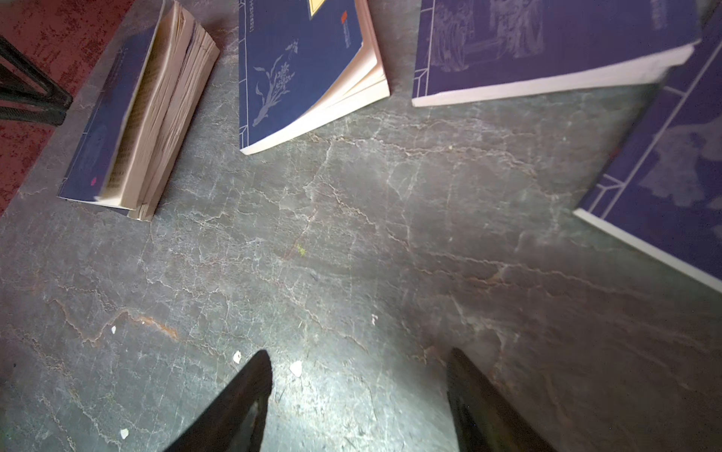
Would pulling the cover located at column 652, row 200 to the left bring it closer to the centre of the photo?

Yes.

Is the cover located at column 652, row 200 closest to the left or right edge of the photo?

Right.

